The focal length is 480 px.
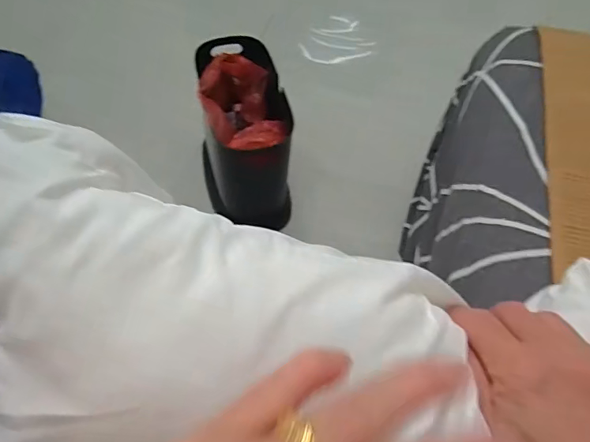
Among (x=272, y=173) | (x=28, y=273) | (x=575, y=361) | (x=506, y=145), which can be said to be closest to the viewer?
(x=28, y=273)

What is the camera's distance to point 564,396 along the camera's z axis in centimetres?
23.6

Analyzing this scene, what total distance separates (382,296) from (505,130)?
0.539m

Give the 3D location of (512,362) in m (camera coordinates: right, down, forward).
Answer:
(0.110, 0.072, 0.249)

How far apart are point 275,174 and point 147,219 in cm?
70.1

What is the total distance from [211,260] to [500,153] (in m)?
0.574

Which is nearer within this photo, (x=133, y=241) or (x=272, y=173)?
(x=133, y=241)

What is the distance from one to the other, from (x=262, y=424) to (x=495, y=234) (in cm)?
50.5

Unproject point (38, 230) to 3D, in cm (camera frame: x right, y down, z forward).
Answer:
(-8.6, 0.3, 15.5)

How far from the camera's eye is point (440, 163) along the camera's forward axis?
2.713 feet

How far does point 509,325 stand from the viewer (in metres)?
0.282

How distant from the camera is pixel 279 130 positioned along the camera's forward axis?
2.767 feet

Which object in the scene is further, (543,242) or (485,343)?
(543,242)

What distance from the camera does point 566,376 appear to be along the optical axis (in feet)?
0.792

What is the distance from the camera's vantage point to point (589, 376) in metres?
0.241

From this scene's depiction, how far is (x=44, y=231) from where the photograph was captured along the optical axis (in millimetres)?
155

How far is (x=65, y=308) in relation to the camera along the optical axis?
0.156 metres

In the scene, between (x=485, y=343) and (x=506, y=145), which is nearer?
(x=485, y=343)

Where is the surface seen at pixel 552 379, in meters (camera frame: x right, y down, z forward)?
(0.125, 0.077, 0.241)

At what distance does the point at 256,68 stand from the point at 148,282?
2.837 feet

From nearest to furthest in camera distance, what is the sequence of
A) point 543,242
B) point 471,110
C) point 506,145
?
1. point 543,242
2. point 506,145
3. point 471,110

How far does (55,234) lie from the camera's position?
0.508ft

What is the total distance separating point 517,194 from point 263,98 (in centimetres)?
53.5
